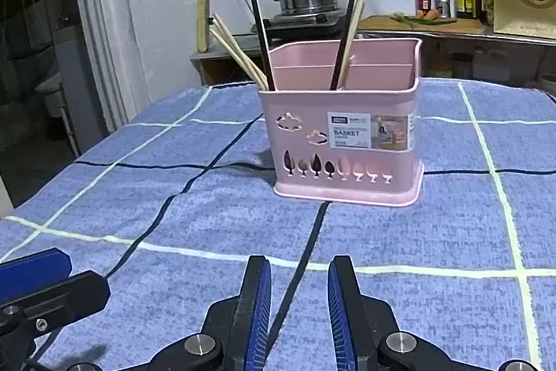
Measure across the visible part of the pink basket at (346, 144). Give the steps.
True size ≈ 13.8 cm
Edges: (266, 125), (413, 121)
Size in pixels = √((413 - 266)² + (125 - 121)²) = 147 px
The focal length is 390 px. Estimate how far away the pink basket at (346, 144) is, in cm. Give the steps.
Depth = focal length · true size / size in pixels = 390 · 13.8 / 147 = 36.6 cm
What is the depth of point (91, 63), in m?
1.331
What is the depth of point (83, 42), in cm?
163.2
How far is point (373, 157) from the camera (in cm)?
34.7
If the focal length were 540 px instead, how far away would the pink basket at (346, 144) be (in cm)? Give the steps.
Depth = focal length · true size / size in pixels = 540 · 13.8 / 147 = 50.7 cm
